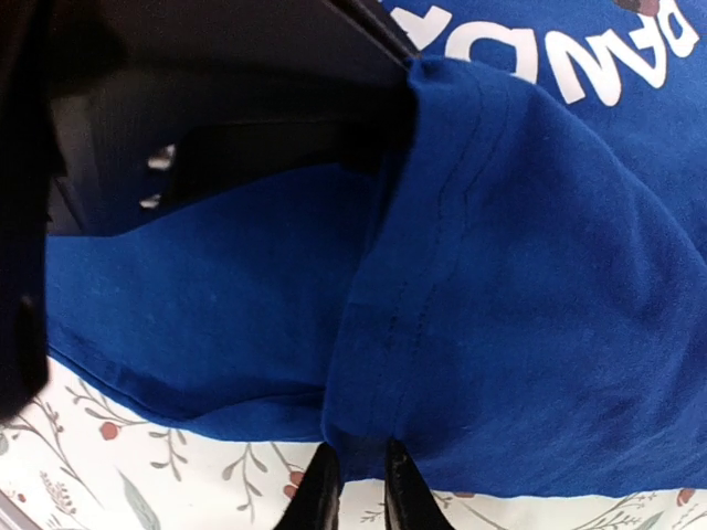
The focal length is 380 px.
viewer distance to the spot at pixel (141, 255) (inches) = 4.0
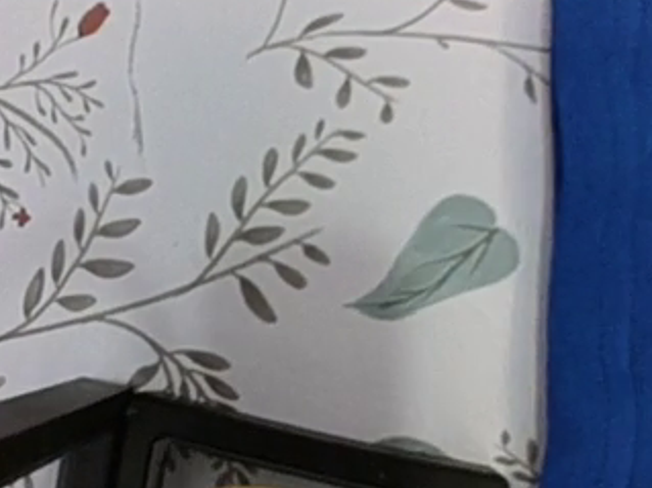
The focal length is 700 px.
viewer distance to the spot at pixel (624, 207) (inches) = 4.8
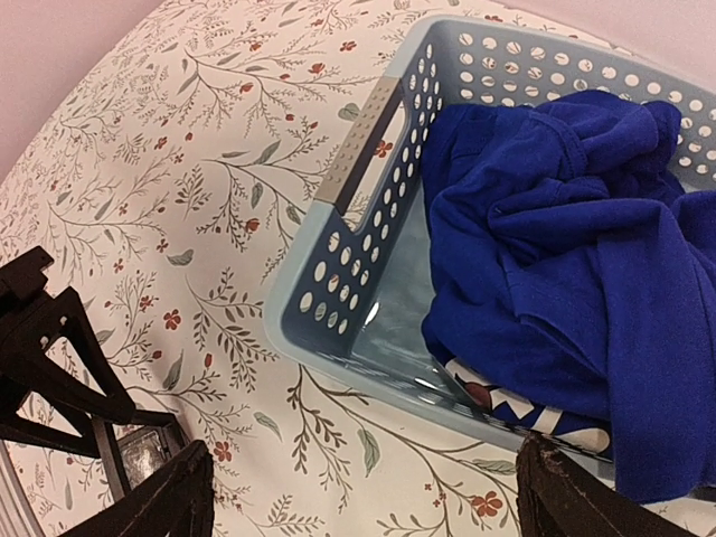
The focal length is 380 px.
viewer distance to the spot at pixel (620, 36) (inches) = 10.4
